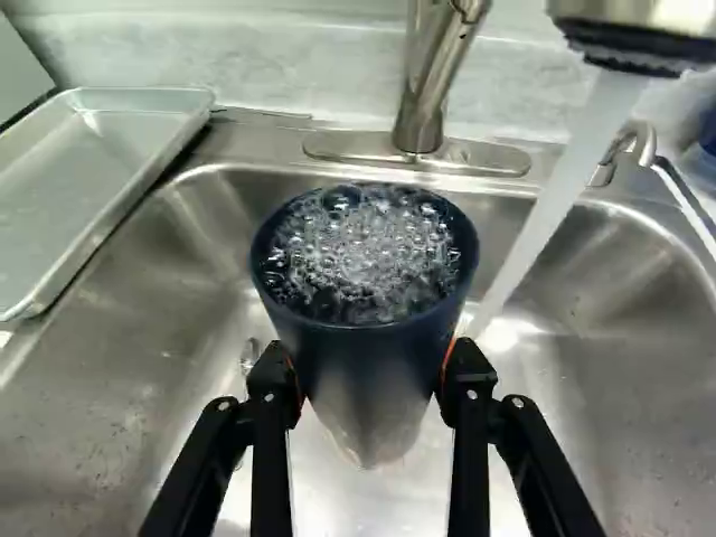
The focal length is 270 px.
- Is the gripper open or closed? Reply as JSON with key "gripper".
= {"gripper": "closed"}
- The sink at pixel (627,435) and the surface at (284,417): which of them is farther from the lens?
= sink at pixel (627,435)
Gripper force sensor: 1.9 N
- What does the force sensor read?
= 1.9 N
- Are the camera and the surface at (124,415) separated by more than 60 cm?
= no
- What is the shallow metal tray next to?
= The left side of the sink
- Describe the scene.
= A black gripper holds a dark cup full of bubbly water over a stainless steel sink. Water is running from a faucet head at the upper right, and a shallow metal tray sits at the left. A light-coloured wall is behind the sink.
